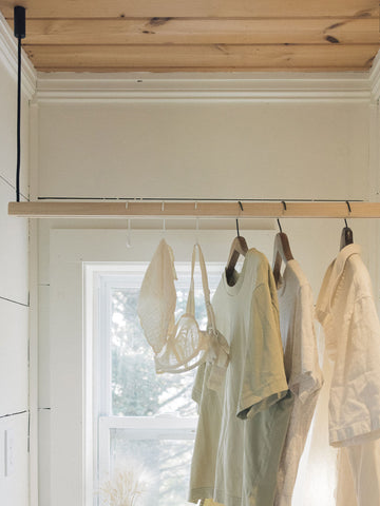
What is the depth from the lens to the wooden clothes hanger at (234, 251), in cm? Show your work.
Opposite edges: (238, 220), (226, 279)
True size across the view ≈ 14.8 cm
Size in pixels = √((238 - 226)² + (279 - 220)²) = 60 px
Focal length ≈ 660 px
Distance from the camera = focal length × true size / size in pixels = 660 × 14.8 / 60 = 162.8 cm
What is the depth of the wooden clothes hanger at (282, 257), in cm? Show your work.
Opposite edges: (279, 219), (276, 287)
True size across the view ≈ 15.6 cm
Size in pixels = √((279 - 276)² + (287 - 219)²) = 68 px
Distance from the camera = focal length × true size / size in pixels = 660 × 15.6 / 68 = 151.4 cm
